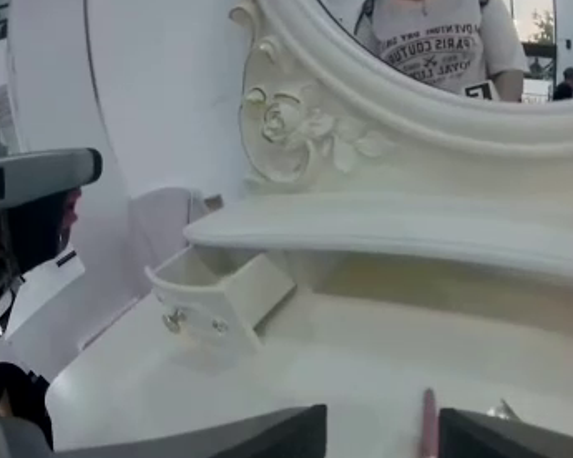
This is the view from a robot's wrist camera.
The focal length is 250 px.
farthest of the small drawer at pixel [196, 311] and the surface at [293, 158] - the surface at [293, 158]
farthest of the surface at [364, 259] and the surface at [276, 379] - the surface at [364, 259]
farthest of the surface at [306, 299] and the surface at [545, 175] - the surface at [306, 299]
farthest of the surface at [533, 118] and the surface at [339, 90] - the surface at [339, 90]
